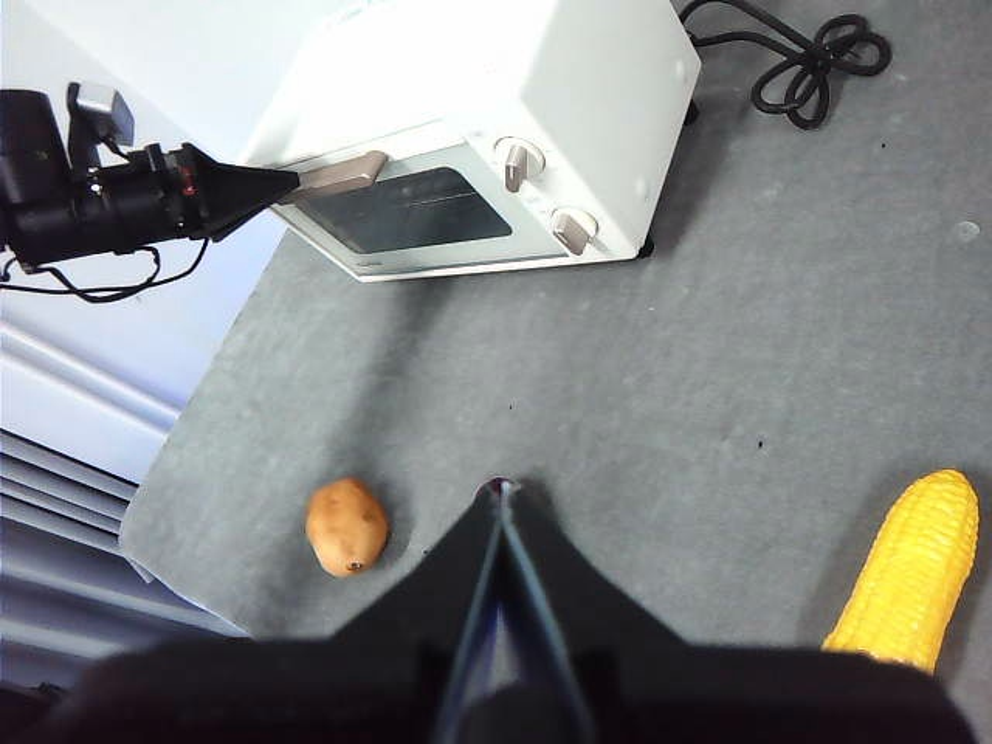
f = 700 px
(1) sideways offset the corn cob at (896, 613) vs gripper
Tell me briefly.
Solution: My estimate is 7.1 in to the right.
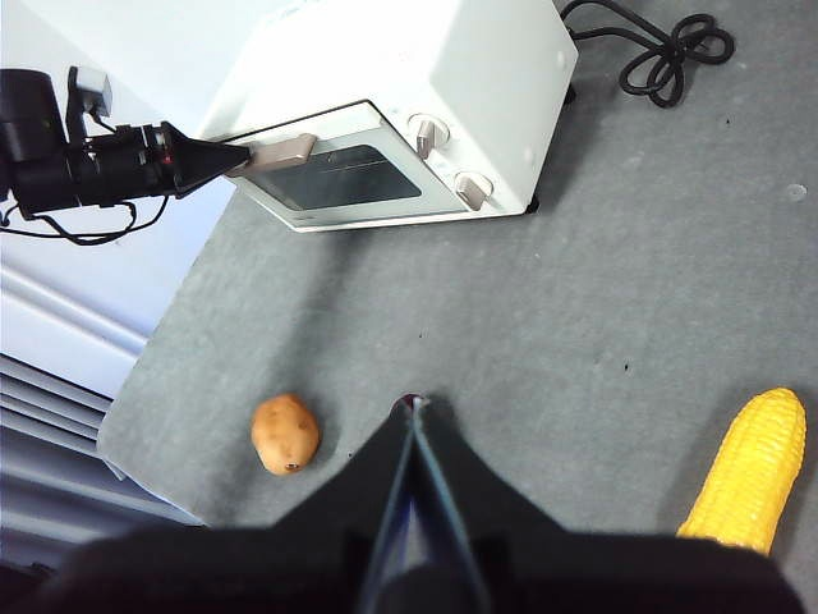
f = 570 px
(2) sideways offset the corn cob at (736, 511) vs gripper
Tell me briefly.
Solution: My estimate is 7.0 in to the right.
